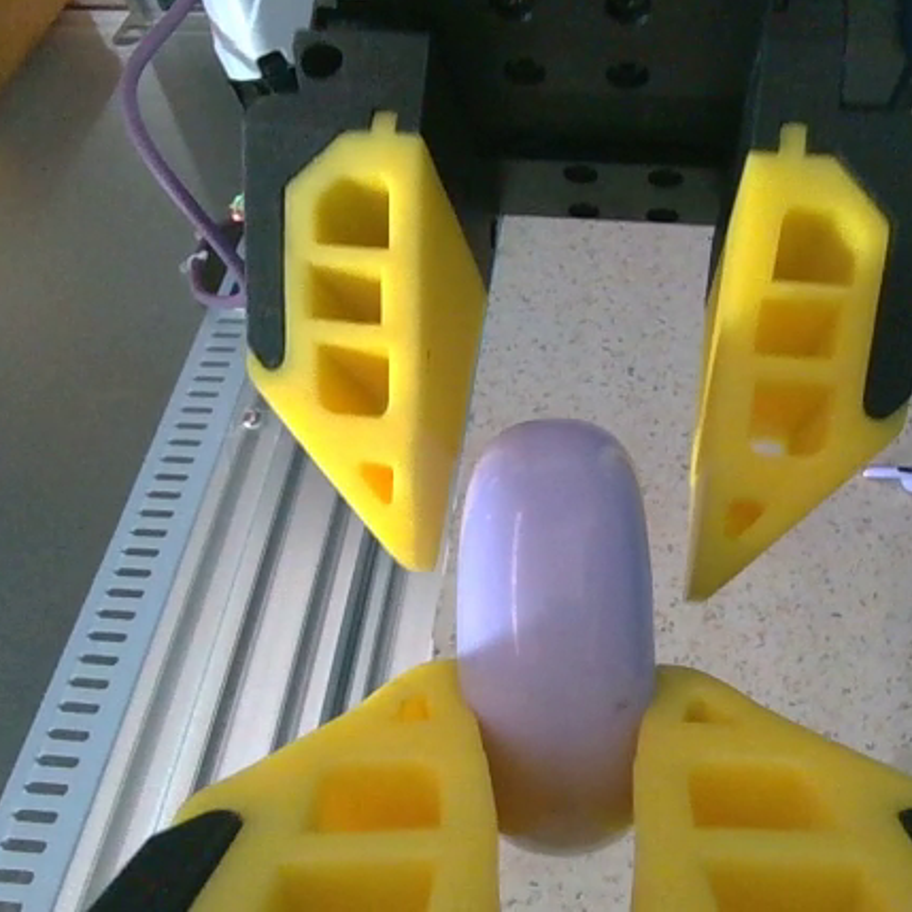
From the lens, the charging case at <551, 615> is about 7.8cm away.
In this camera frame, the fingers aim at the charging case at <551, 615> once they move up.
